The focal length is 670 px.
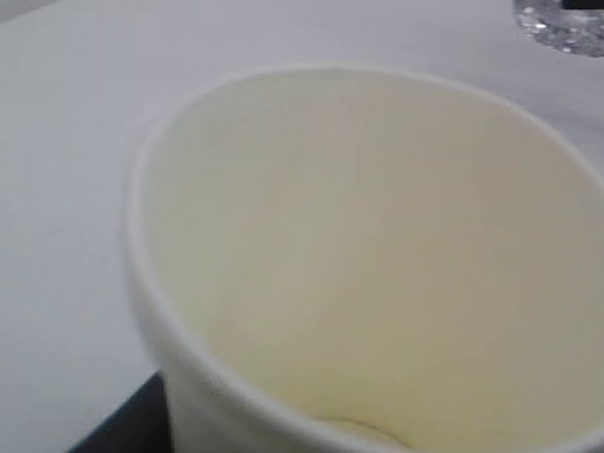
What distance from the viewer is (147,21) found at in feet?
1.39

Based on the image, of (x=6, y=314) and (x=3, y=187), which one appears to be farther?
(x=3, y=187)

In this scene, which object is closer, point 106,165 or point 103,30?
point 106,165

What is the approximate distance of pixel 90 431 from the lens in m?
0.19

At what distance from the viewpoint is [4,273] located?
0.772 ft

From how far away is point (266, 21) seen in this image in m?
0.44

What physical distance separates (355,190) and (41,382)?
138 millimetres

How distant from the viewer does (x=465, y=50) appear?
43.2 cm

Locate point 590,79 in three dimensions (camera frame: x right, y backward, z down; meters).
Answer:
(0.177, -0.411, -0.090)

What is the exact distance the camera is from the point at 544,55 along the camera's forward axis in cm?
43.6

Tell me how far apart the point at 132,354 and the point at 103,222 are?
69mm

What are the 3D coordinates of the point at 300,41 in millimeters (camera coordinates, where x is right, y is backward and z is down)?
(-1, -420, -114)

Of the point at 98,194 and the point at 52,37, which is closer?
the point at 98,194

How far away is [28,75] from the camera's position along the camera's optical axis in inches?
13.88

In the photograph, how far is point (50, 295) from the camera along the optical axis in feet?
0.75

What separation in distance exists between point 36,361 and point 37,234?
62 millimetres

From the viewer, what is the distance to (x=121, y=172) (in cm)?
28.9

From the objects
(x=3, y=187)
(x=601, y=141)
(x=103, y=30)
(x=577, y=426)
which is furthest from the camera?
(x=103, y=30)

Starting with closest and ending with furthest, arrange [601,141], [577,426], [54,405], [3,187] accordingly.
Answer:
[577,426] → [54,405] → [3,187] → [601,141]

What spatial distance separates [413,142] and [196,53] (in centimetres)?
32.0

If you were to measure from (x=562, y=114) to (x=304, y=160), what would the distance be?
0.31 metres

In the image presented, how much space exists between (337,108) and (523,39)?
0.41 meters

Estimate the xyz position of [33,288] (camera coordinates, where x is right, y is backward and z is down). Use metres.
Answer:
(-0.089, -0.230, 0.021)
